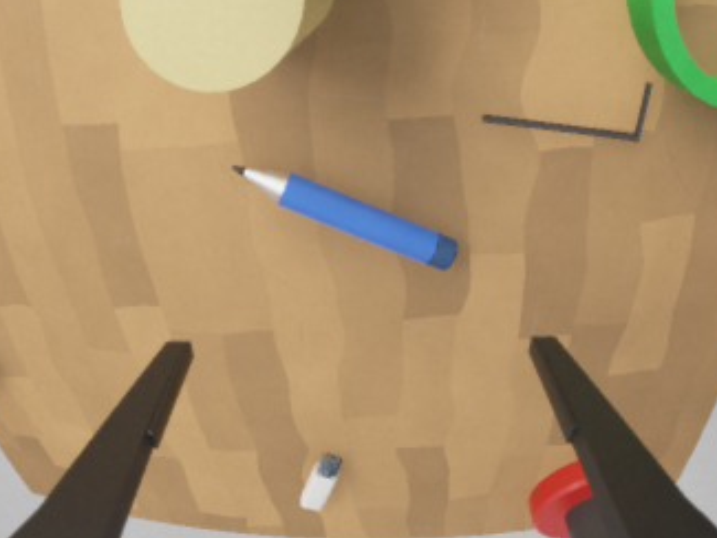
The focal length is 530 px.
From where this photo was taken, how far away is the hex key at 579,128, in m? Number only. 0.207
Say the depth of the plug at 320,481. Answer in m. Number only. 0.327
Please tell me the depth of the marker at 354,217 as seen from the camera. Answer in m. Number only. 0.222
